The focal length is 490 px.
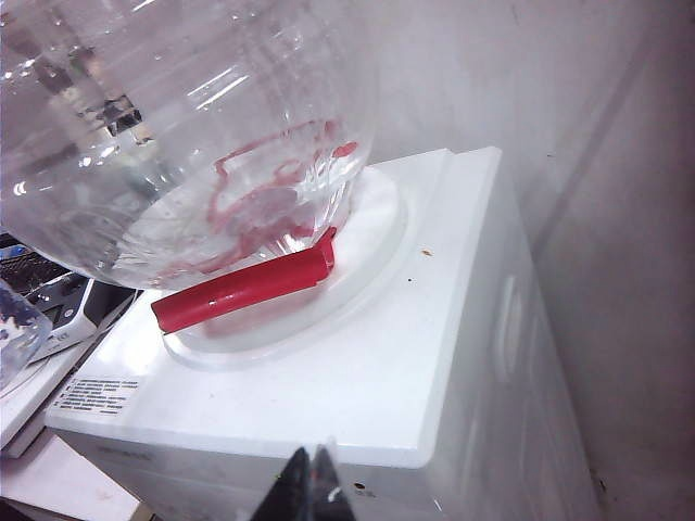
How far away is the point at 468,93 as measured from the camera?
40.7 cm

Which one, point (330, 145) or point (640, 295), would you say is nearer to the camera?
point (330, 145)

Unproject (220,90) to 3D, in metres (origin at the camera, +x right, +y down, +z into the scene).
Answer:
(-0.054, -0.069, 0.203)

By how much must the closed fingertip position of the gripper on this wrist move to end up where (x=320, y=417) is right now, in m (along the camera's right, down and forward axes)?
(-0.008, 0.043, 0.153)

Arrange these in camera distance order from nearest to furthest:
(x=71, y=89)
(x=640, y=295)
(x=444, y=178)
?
1. (x=71, y=89)
2. (x=444, y=178)
3. (x=640, y=295)

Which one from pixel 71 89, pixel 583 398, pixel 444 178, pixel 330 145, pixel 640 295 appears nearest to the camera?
pixel 71 89

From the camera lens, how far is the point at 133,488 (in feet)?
1.243

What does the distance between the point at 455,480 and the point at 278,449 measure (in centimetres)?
8.7

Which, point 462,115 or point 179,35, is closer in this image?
point 179,35

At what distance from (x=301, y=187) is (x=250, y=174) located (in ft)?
0.106

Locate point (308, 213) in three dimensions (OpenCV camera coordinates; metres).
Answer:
(-0.025, -0.025, 0.274)

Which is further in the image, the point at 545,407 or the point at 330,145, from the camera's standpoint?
the point at 545,407

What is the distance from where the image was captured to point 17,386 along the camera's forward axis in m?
0.727

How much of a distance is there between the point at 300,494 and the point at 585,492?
65.9cm

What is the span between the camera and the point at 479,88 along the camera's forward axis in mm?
401

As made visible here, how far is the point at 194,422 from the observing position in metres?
0.285

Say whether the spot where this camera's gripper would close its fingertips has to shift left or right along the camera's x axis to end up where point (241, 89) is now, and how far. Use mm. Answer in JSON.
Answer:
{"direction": "left", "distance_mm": 38}

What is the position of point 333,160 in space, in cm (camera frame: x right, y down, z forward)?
(-1.1, -5.3, 26.2)

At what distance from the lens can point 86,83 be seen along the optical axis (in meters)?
0.191

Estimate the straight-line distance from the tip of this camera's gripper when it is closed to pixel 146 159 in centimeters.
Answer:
15.8

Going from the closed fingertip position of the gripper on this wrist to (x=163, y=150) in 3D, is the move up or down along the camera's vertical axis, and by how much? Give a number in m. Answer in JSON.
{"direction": "up", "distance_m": 0.083}

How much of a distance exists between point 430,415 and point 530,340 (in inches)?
8.99

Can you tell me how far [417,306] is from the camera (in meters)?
0.280

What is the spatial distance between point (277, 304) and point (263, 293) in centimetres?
2.8

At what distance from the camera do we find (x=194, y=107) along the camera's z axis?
0.202 metres

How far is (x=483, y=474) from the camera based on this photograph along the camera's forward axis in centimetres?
27.2

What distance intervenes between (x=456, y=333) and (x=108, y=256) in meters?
0.182
